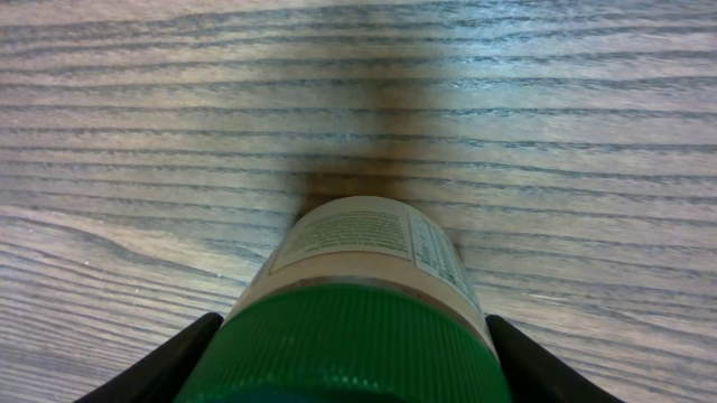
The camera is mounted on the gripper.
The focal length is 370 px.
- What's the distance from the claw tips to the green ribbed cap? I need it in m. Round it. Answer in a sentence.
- The green ribbed cap is 0.04 m away.
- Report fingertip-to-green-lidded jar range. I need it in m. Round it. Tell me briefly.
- roughly 0.04 m
